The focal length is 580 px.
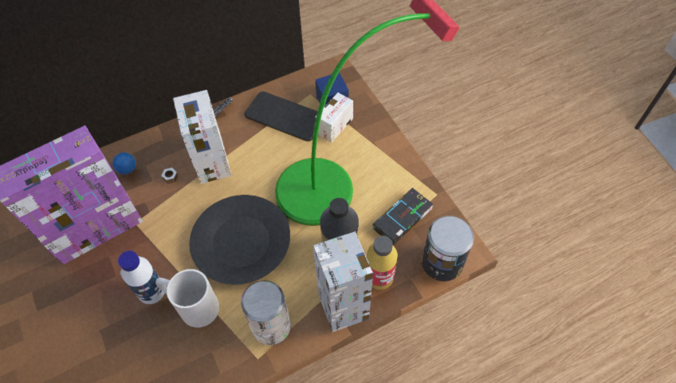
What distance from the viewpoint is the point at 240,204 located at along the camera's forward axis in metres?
1.091

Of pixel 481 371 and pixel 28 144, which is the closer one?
pixel 28 144

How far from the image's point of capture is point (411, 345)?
6.067 ft

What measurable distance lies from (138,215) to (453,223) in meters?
0.567

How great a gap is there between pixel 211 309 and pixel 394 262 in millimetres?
311

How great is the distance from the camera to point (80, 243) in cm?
102.9

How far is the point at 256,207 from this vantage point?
3.570 ft

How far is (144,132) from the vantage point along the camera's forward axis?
47.37 inches

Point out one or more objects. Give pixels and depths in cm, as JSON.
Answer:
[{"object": "box", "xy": [202, 136], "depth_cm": 101.9}]

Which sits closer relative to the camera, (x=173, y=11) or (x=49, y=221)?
(x=49, y=221)

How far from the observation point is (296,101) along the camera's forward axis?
1.242 meters

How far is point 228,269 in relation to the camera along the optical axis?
1027 millimetres

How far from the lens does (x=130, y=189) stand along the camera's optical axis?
1.130m

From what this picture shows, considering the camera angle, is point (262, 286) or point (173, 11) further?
point (173, 11)

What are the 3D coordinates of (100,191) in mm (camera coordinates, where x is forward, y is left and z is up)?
(964, 394, -1)

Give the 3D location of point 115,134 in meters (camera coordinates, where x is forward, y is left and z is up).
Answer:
(1.544, 0.591, 0.151)

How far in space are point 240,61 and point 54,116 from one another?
0.479 metres

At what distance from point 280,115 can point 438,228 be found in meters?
0.443
